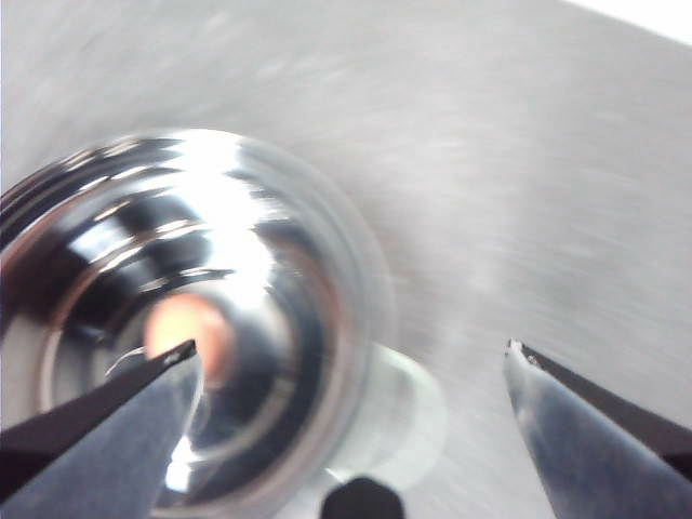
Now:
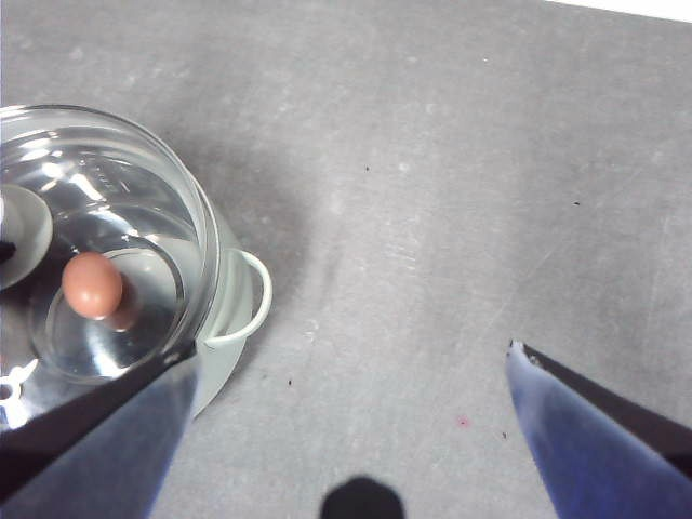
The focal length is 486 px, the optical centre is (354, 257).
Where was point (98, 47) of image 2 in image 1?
[240, 18]
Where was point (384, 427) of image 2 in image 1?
out of view
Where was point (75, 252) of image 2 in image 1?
[180, 277]
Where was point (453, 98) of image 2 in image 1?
[656, 170]
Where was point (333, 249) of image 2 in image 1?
[481, 332]
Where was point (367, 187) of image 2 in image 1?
[534, 261]
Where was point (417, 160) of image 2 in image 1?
[602, 240]
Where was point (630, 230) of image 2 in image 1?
out of view
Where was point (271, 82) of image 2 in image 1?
[435, 103]
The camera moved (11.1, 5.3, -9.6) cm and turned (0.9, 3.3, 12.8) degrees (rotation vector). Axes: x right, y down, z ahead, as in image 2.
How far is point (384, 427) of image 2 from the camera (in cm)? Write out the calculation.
Match in image 1: out of view, so can't triangulate
Estimated depth ≈ 42.9 cm
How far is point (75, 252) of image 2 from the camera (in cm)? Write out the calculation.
Match in image 1: (180, 277)
Lens distortion: small
With the camera's turn undone = (180, 277) rotated by (-0.9, -3.3, -12.8) degrees = (158, 327)
Disparity in x = 158 - 75 = 83 px
Pixels from centre = 158 - 354 = -196 px
Depth = (focal length × move right - pixels from centre × move ahead) / disparity = (486 × 11.1 - (-196) × (-9.6)) / 83 = (5394.6 - 1881.6) / 83 = 3513 / 83 = 42.3 cm
